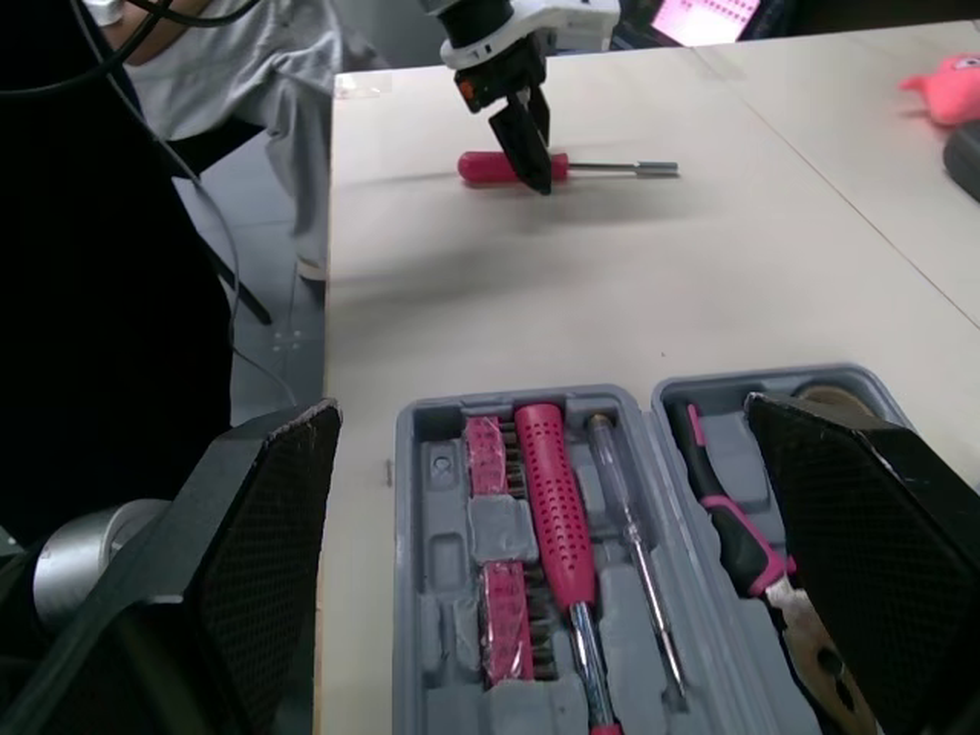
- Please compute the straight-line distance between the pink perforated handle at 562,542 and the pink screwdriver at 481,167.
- Around 12.3in.
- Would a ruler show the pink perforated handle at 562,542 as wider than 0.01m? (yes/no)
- yes
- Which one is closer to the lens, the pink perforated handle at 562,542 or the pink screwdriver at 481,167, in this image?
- It looks like the pink perforated handle is nearer.
